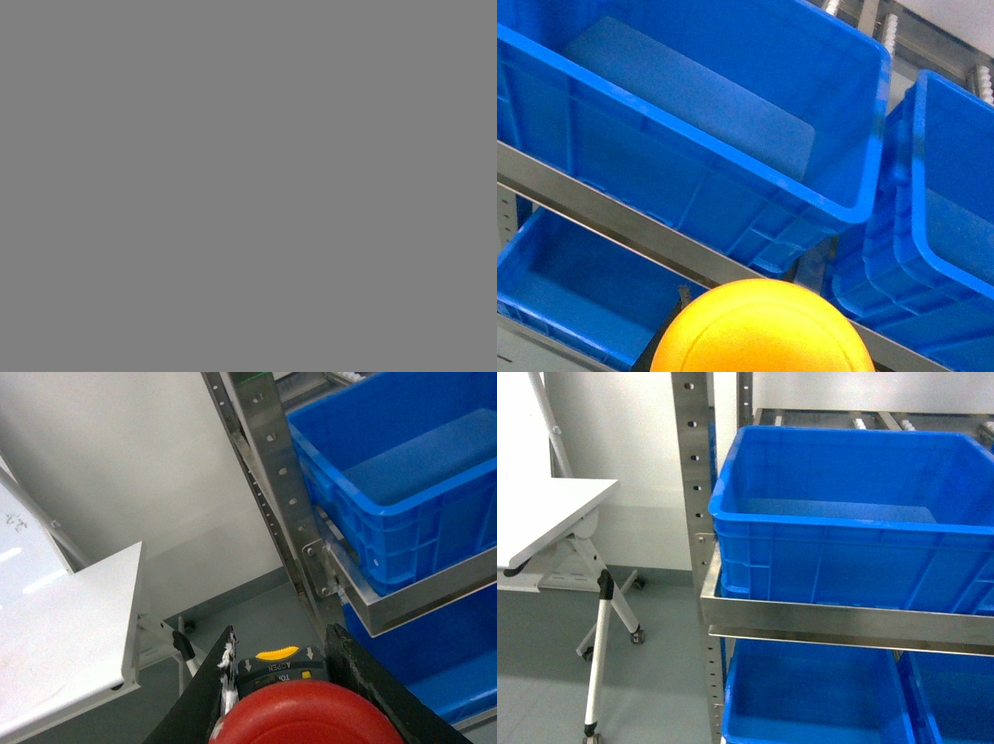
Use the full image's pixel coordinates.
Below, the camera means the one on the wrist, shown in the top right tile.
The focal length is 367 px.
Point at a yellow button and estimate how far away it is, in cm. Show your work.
Position in the image: (765, 360)
Edge pixels: (653, 358), (870, 358)
Size in pixels = 870 - 653 = 217 px
True size ~ 4.0 cm
Depth = focal length * true size / size in pixels = 367 * 4.0 / 217 = 6.8 cm
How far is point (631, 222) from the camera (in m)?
0.415
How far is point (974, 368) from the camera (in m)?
0.414
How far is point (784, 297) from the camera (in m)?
0.067
